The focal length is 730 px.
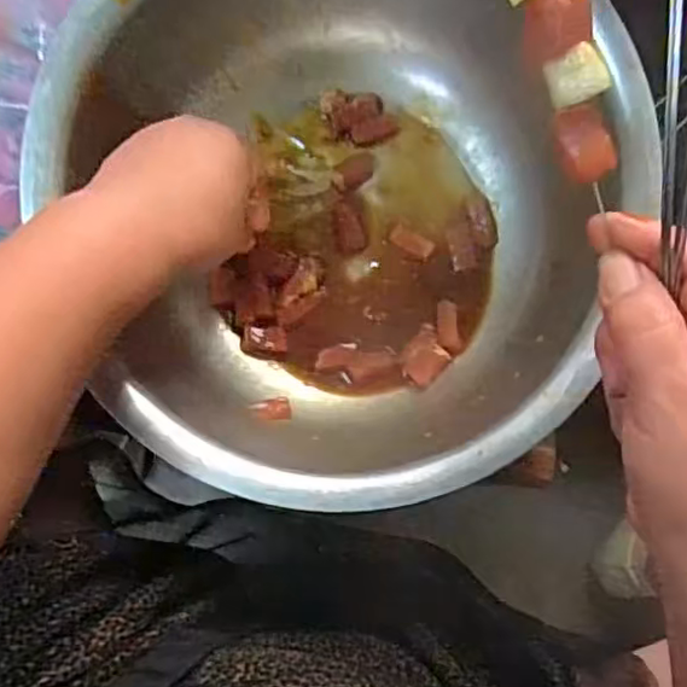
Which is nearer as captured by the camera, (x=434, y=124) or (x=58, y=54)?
(x=58, y=54)

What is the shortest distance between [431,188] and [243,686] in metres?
0.324

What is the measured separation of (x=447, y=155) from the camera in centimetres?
49.2

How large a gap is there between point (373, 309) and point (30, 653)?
0.922 ft

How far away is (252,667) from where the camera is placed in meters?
0.365

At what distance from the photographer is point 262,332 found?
0.482 metres

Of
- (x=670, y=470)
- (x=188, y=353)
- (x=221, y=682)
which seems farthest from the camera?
(x=188, y=353)

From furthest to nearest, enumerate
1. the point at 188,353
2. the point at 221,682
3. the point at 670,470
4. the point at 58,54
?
the point at 188,353, the point at 58,54, the point at 221,682, the point at 670,470

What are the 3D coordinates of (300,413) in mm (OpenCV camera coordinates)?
(-26, 45, 457)

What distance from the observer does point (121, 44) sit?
421 mm

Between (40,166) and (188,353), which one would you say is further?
(188,353)

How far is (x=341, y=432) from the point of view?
0.435 metres

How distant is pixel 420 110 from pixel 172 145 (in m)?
0.183

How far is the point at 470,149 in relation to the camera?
490 mm

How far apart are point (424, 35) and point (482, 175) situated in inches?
3.52

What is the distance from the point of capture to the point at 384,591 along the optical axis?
0.503 meters

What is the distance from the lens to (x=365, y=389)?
18.59 inches

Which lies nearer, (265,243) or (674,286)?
(674,286)

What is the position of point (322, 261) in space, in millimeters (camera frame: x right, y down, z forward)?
(-12, -52, 491)

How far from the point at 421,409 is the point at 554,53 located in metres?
0.237

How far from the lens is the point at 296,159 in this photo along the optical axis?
1.641 feet

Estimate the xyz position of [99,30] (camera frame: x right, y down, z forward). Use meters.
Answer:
(-0.123, -0.157, 0.406)

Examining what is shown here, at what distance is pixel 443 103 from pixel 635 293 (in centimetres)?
27.3
